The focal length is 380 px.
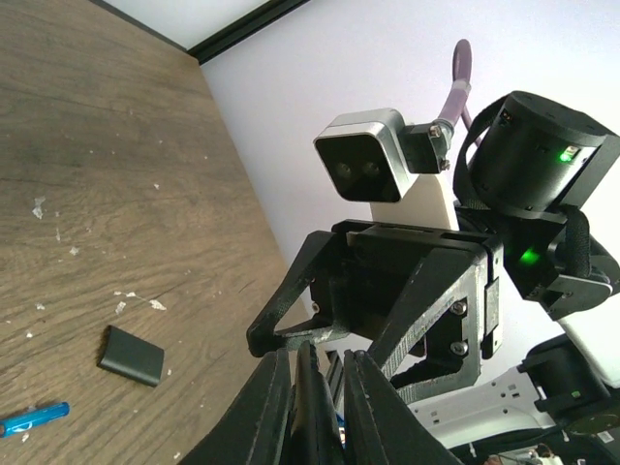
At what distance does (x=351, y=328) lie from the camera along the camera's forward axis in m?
0.23

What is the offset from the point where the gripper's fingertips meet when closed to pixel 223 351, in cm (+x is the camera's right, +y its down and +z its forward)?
(-11.7, 11.4, 39.3)

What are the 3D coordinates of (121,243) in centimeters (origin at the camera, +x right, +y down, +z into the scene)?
(-20.3, 0.8, 39.8)

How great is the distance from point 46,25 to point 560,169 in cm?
52.2

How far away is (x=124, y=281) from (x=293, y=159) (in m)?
0.52

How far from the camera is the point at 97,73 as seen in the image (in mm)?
468

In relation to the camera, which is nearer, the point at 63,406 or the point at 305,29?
the point at 63,406

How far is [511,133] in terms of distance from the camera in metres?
0.22

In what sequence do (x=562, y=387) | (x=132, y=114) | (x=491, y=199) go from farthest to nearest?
(x=132, y=114)
(x=562, y=387)
(x=491, y=199)

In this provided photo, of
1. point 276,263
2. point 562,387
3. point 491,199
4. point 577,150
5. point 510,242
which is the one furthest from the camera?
point 276,263

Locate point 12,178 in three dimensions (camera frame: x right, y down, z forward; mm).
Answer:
(-251, -47, 312)

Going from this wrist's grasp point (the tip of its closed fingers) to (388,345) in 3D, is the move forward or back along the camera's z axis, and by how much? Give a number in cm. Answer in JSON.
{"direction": "forward", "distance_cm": 4.9}

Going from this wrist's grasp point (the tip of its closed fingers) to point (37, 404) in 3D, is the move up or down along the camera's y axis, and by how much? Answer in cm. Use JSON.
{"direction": "down", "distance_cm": 8.4}

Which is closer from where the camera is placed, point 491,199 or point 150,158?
point 491,199

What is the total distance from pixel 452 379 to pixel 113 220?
368 millimetres

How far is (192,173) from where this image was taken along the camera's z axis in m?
0.59

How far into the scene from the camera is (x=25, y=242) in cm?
30.1

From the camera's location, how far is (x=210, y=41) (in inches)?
31.89

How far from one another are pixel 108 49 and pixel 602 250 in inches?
23.68

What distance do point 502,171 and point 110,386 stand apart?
0.35m

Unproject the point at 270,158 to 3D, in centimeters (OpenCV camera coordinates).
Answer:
(-9.5, -17.1, 83.8)

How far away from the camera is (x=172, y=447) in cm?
35.7

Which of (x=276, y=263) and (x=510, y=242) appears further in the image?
(x=276, y=263)

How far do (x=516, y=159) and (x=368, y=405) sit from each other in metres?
0.20

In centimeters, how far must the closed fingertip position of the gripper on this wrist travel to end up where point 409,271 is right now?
11.3

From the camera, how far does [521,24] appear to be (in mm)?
708

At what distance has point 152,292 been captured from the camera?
413 millimetres
